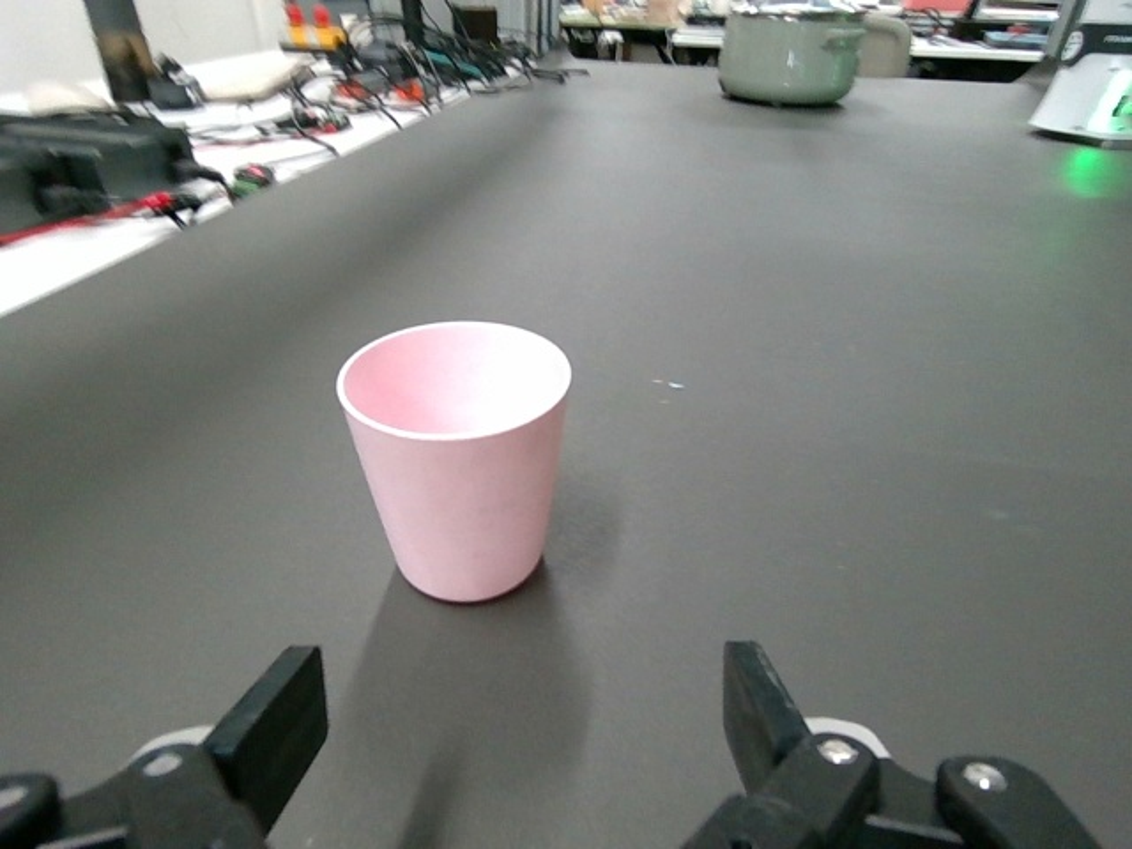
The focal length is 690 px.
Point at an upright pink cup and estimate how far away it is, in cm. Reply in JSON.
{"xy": [457, 451], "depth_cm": 20.2}
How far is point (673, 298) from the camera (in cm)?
48.8
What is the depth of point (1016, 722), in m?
0.214
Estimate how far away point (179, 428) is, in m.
0.338
